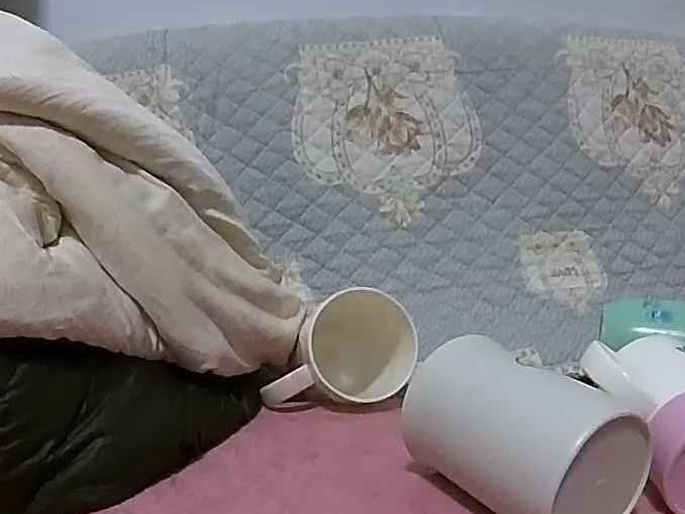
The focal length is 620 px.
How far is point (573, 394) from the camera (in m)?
0.272
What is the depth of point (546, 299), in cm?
58.9
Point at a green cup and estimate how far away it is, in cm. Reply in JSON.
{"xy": [650, 319], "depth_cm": 44.6}
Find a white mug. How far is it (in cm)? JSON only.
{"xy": [523, 445], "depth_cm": 26.4}
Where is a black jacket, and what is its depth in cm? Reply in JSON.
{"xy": [33, 425], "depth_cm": 29.5}
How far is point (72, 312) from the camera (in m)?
0.309
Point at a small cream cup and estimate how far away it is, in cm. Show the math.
Position in the image: (362, 347)
Edges: (339, 405), (340, 291)
Apparent size = sqrt((340 - 339)^2 + (405 - 291)^2) = 114 px
Physical size ≈ 8.2 cm
Distance = focal length * physical size / apparent size = 620 * 8.2 / 114 = 44.6 cm
